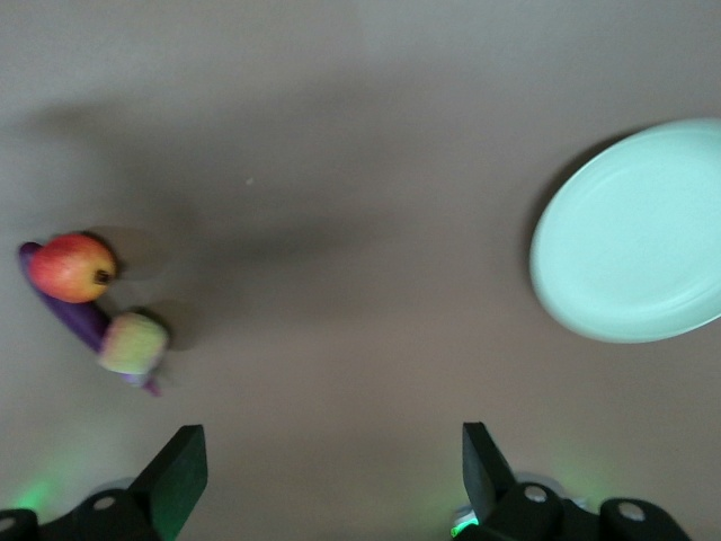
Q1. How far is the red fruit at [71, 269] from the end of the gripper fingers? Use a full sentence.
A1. The straight-line distance between the gripper tips and the red fruit at [71, 269] is 43.4 cm.

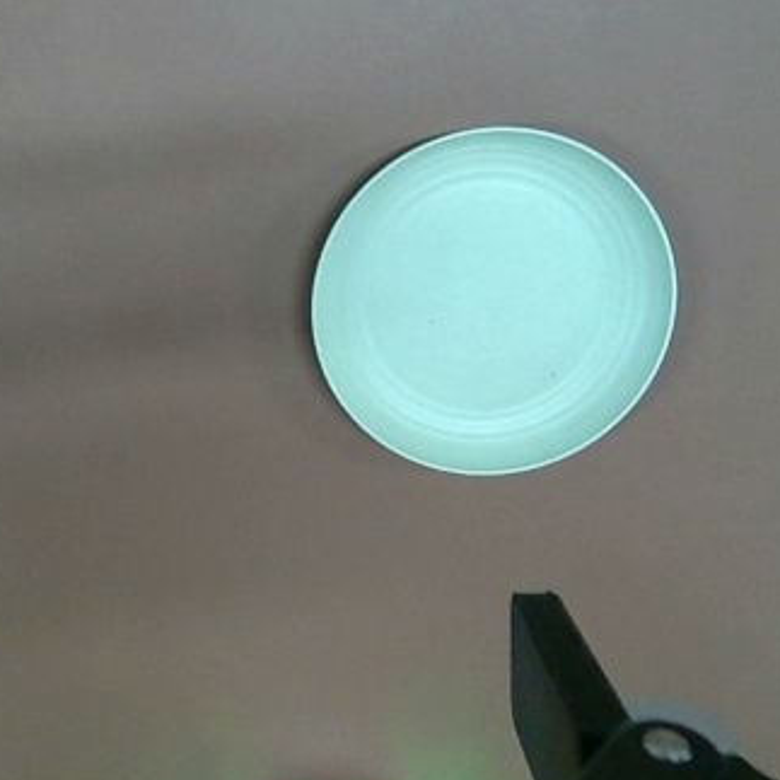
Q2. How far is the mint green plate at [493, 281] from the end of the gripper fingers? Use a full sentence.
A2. The straight-line distance between the gripper tips and the mint green plate at [493, 281] is 44.6 cm.

